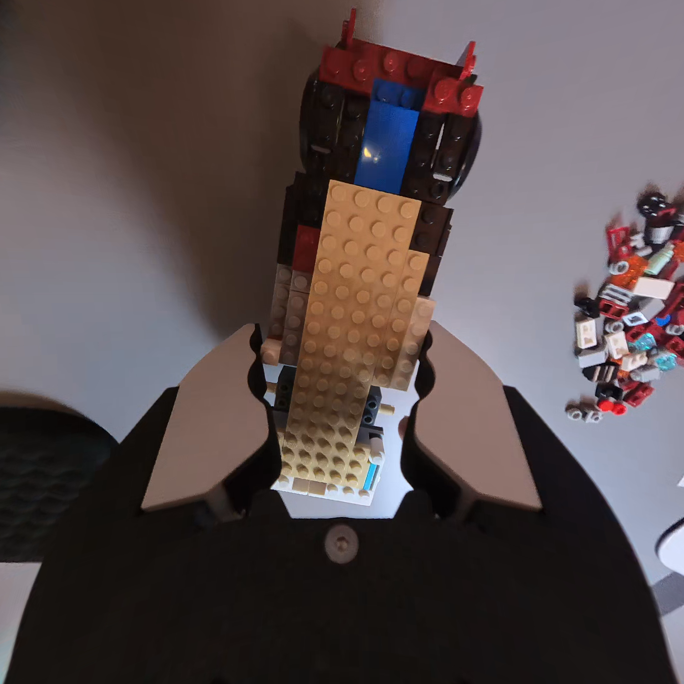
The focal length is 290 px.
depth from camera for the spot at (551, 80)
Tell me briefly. Approximately 12.9 centimetres.
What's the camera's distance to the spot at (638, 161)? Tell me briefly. 14.0 centimetres or so.
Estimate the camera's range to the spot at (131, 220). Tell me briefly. I'd say 14.9 centimetres.
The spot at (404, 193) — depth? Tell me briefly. I'd say 9.7 centimetres.
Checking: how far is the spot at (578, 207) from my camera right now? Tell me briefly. 14.7 centimetres from the camera.
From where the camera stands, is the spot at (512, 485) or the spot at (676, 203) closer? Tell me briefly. Pretty sure it's the spot at (512, 485).
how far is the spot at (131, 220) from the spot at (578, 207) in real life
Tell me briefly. Around 23.0 centimetres, point to point.
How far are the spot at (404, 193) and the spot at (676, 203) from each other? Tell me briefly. Roughly 15.8 centimetres.
